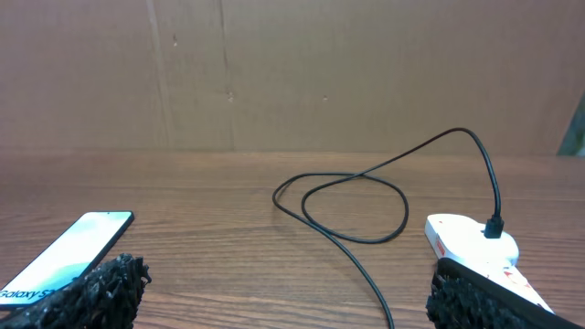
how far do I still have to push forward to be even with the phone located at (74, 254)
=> 7.9 inches
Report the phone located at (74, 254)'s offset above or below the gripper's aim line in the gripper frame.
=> 6.9 inches down
